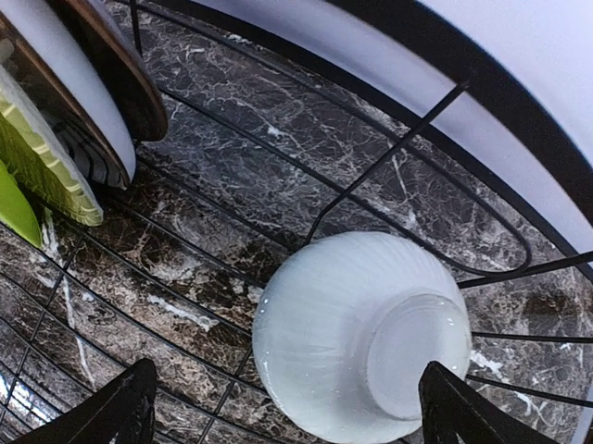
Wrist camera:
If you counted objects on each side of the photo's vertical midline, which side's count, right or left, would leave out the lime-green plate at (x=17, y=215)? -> right
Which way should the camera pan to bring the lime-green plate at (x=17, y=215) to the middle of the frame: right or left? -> left
